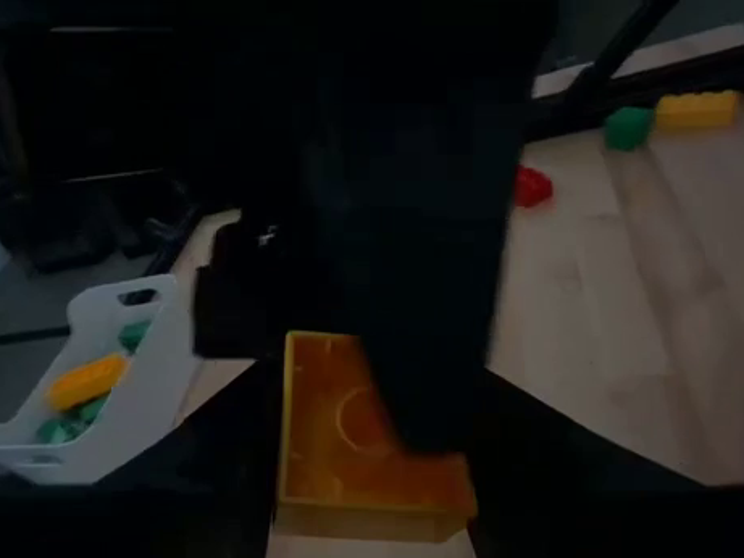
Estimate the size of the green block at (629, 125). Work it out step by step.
Real size ~ 4.4 cm
Edge pixels: (629, 107), (629, 150)
Size in the image = 150 - 107 = 43 px
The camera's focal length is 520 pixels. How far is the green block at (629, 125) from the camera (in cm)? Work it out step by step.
Depth = focal length * real size / size in the image = 520 * 4.4 / 43 = 53.2 cm
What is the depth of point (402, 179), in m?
0.082
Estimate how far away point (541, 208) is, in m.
0.518
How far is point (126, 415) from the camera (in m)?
0.416
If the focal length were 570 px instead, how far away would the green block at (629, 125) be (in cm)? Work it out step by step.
Depth = focal length * real size / size in the image = 570 * 4.4 / 43 = 58.3 cm
